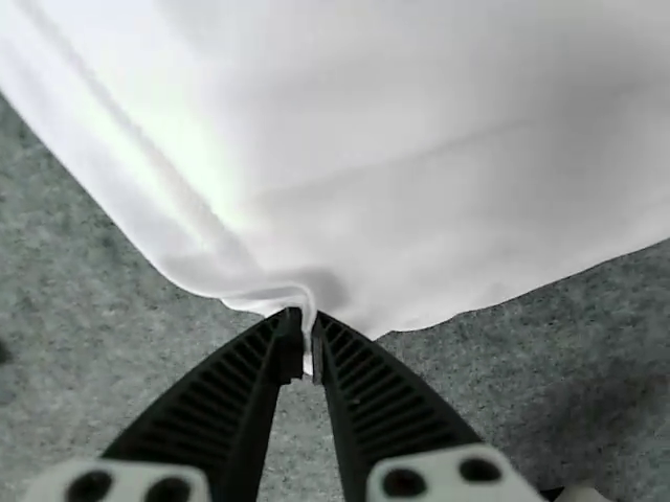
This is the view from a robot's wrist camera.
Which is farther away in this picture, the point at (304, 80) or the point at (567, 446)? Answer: Probably the point at (567, 446).
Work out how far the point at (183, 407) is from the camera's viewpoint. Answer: 0.091 metres, roughly.
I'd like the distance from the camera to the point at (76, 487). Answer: Around 0.070 metres.
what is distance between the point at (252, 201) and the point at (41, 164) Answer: Just about 0.055 metres.
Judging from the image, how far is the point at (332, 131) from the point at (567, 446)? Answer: About 0.161 metres apart.
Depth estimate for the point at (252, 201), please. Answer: Roughly 0.131 metres.
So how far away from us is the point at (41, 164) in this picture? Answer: About 0.124 metres.
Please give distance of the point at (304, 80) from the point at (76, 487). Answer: Approximately 0.095 metres.
